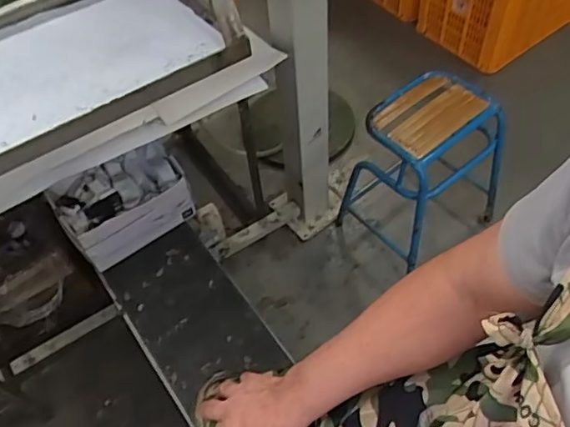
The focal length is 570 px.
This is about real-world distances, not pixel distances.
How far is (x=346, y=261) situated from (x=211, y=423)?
3.566 feet

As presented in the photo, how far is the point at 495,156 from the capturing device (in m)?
1.548

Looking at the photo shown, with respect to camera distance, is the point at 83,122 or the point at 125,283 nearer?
the point at 83,122

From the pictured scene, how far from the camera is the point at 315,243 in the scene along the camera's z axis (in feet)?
5.818

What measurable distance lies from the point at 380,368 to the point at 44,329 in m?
1.271

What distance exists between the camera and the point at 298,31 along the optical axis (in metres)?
1.317

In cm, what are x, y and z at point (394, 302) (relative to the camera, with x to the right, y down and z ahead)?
(10.9, 8.8, 56.4)

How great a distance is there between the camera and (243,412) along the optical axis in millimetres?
645

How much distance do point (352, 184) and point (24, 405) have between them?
3.391ft

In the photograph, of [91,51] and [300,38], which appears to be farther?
[300,38]

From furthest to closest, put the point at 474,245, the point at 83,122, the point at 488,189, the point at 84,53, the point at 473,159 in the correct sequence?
the point at 488,189 > the point at 473,159 > the point at 84,53 > the point at 83,122 > the point at 474,245

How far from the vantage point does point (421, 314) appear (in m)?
0.542

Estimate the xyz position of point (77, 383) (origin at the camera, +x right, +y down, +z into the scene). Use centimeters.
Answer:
(-56.2, 46.0, 153.5)

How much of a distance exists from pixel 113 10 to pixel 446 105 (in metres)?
0.874

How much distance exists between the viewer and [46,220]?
149.9 cm

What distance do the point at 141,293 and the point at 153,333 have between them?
101 mm

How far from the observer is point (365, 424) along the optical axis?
60.0 centimetres

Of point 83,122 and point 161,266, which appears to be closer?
point 83,122

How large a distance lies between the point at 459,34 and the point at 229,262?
1.210m

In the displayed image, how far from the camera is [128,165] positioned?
138.2 cm

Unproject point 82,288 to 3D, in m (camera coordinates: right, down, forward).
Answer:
(-0.571, 0.213, 1.597)

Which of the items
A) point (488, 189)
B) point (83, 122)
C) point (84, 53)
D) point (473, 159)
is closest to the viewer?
point (83, 122)

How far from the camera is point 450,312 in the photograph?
530 mm
